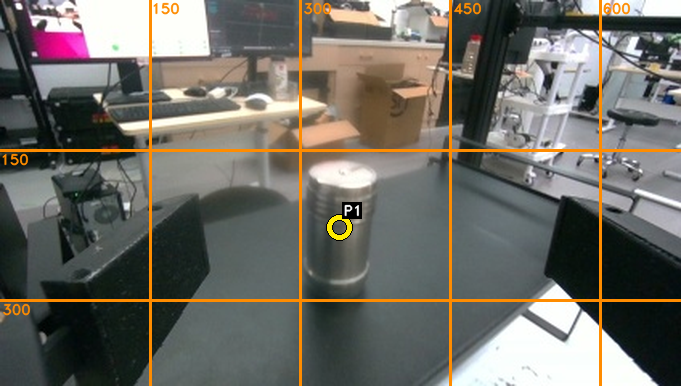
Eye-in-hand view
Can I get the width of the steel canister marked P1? 3.7 cm
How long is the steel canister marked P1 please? 8.5 cm
